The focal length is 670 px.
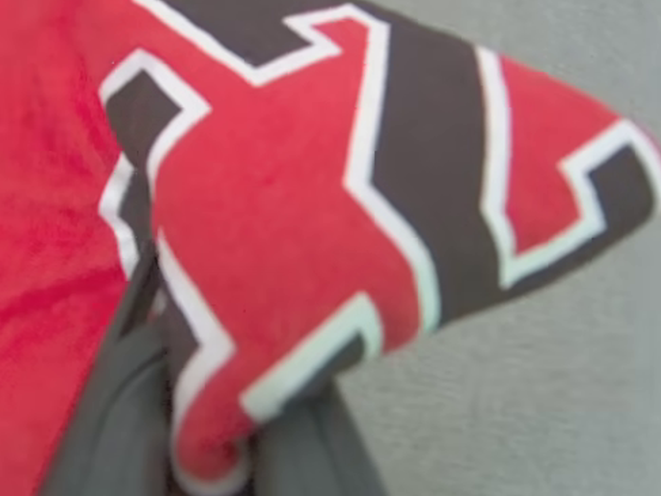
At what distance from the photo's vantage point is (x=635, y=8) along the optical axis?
310 millimetres

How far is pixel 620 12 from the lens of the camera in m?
0.304

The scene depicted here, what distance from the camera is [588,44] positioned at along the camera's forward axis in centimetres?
29.0

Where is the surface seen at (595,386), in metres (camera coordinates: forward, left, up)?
(0.256, -0.090, -0.047)

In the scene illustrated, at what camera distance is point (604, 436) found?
254mm

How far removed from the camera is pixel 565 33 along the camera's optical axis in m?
0.285

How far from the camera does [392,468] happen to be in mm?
223

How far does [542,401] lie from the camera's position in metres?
0.247

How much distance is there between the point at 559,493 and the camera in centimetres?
24.4

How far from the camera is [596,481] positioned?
0.820ft
